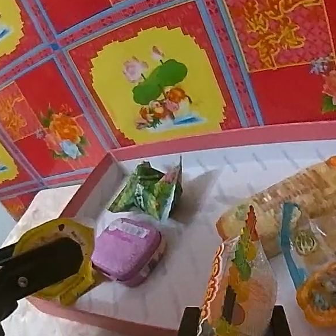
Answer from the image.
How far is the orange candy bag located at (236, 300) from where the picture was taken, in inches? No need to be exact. 4 inches
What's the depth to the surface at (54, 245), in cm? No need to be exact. 16 centimeters
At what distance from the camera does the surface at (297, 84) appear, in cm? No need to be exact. 24 centimeters
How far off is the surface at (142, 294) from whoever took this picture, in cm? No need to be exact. 23 centimeters
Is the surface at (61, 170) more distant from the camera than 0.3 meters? yes
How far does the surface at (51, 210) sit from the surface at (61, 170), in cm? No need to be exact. 5 centimeters
